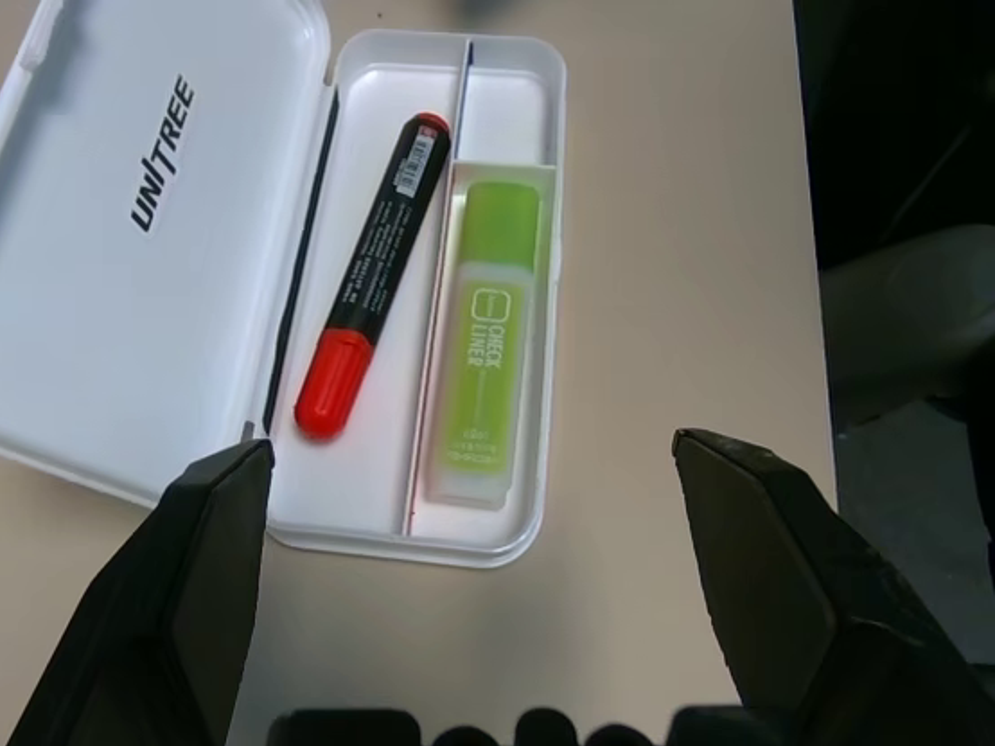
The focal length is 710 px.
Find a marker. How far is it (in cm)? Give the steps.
Pixel: (358, 315)
Endpoints: (349, 267), (398, 286)
Span in pixels = sqrt((398 - 349)^2 + (286 - 267)^2) = 53 px
Real span ≈ 1.6 cm
Distance from the camera = focal length * real span / span in pixels = 710 * 1.6 / 53 = 21.4 cm
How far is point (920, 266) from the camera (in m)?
0.385
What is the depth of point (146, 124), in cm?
19.8
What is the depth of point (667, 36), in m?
0.283
